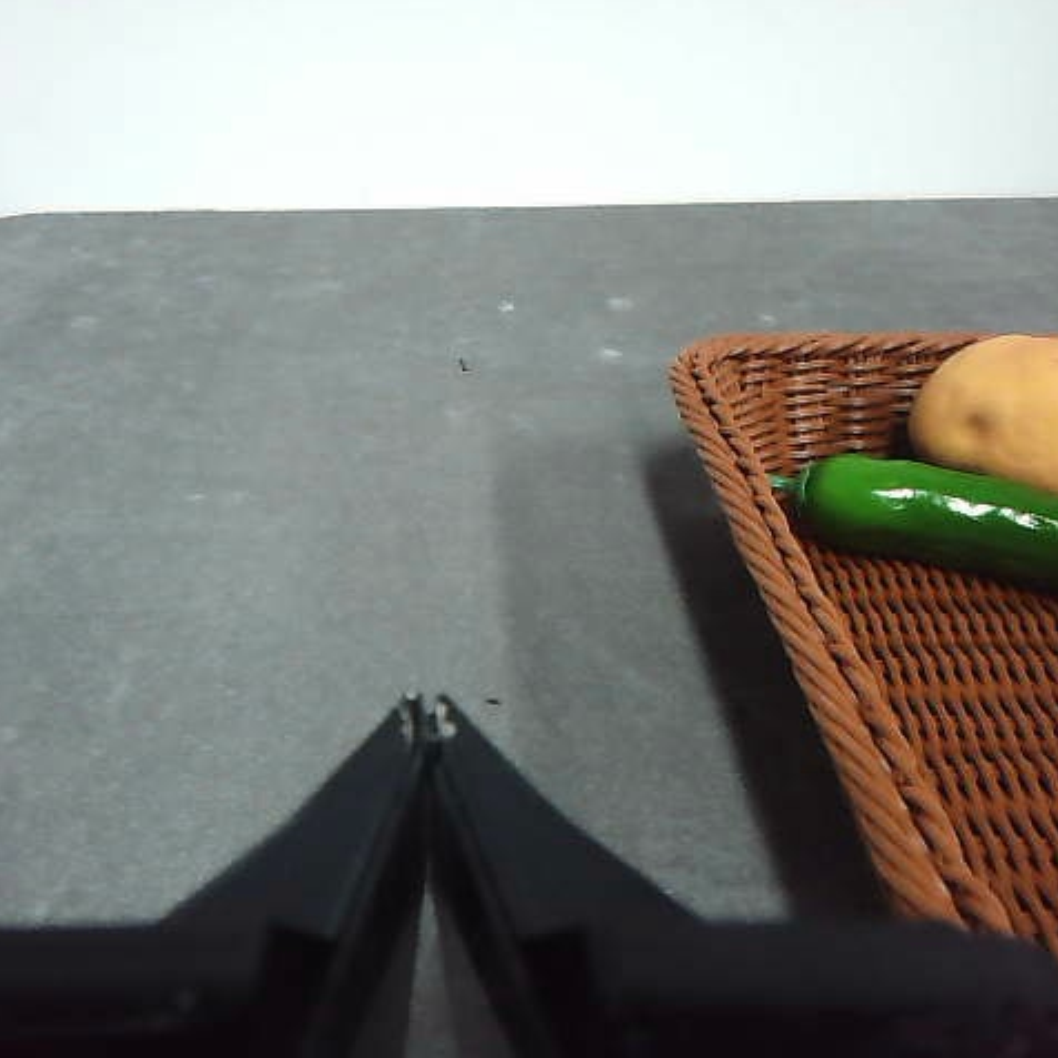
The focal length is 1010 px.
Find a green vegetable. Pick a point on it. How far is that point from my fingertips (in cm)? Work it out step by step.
Where the fingertips would meet: pixel (425, 729), depth ≈ 13.3 cm
Green vegetable: pixel (890, 507), depth ≈ 33.7 cm
Forward = object depth - fingertip depth = 33.7 - 13.3 = 20.4 cm
Right of the fingertips ≈ 15.4 cm
Down from the fingertips ≈ -3.3 cm
Total distance = √(forward² + right² + down²) = √(20.4² + 15.4² + (-3.3)²) = 25.8 cm
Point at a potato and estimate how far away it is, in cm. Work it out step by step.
Position in the image: (1019, 407)
Edges: (1011, 477), (1050, 338)
Span in the image = √((1050 - 1011)² + (477 - 338)²) = 144 px
Real span ≈ 5.0 cm
Distance from the camera = focal length · real span / span in the image = 1010 · 5.0 / 144 = 35.1 cm
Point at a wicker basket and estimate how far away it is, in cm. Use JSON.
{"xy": [965, 692], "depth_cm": 29.5}
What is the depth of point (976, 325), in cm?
55.3
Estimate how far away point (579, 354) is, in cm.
52.7
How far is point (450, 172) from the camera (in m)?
0.739
